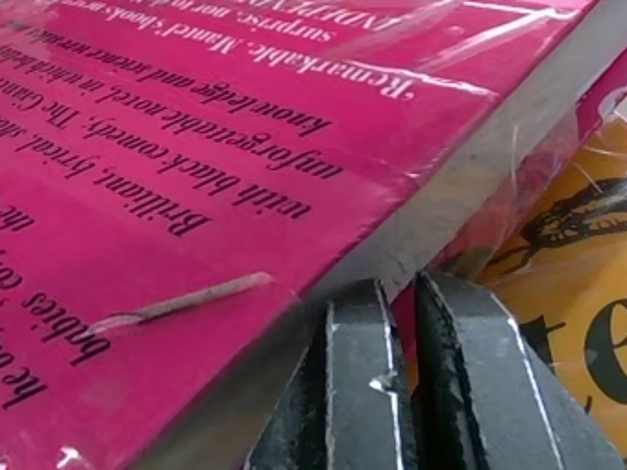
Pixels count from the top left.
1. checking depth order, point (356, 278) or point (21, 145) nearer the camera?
Point (356, 278).
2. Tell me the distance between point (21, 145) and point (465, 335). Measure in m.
0.090 metres.
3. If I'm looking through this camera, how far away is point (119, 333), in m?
0.090 metres.
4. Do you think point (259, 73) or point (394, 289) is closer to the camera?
Point (394, 289).
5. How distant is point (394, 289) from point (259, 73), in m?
0.048 metres.
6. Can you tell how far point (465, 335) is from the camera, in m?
0.079 metres.
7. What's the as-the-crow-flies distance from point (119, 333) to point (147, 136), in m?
0.043 metres.
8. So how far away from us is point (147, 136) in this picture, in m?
0.121 metres.
